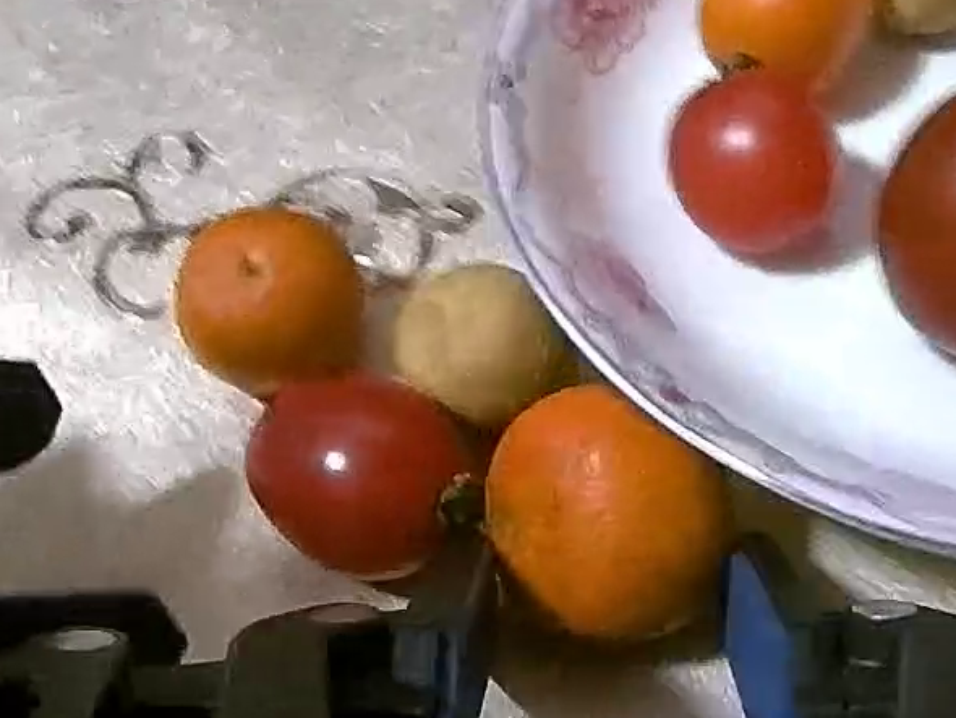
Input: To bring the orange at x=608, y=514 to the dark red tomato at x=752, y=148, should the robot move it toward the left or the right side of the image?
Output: right
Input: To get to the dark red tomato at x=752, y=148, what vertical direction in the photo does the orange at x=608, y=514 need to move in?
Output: up
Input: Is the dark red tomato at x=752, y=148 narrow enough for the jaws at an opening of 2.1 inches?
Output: yes
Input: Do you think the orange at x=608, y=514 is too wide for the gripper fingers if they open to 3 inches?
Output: no
